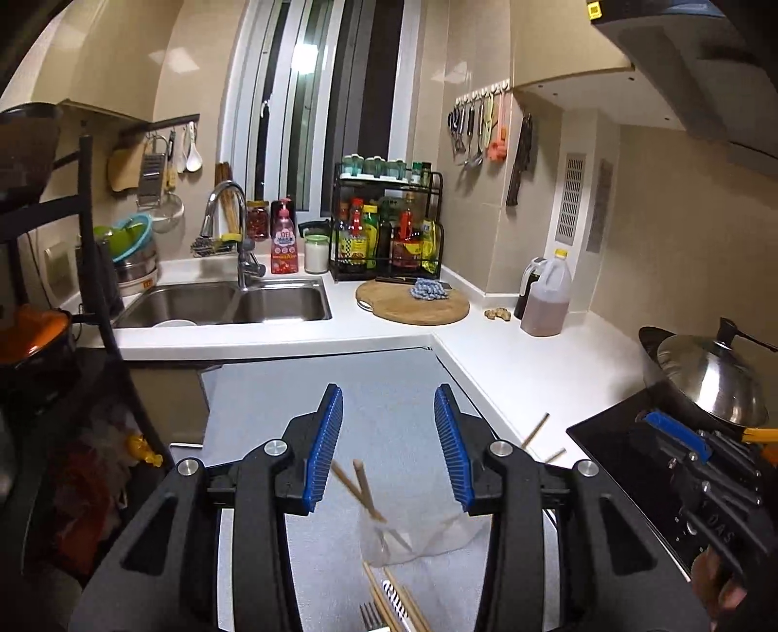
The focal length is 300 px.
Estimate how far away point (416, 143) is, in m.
1.081
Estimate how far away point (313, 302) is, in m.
1.021
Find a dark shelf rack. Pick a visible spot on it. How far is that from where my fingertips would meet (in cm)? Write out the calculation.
Where the fingertips would meet: at (389, 393), depth ≈ 13.1 cm
Dark shelf rack: at (433, 191), depth ≈ 107.3 cm
Ahead = object depth - fingertip depth = 107.3 - 13.1 = 94.2 cm
Right of the fingertips ≈ 16.8 cm
Down from the fingertips ≈ -51.1 cm
Straight-line distance = √(ahead² + right² + down²) = √(94.2² + 16.8² + (-51.1)²) = 108.5 cm
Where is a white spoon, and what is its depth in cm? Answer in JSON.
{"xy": [195, 161], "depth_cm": 83.0}
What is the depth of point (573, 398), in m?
0.521
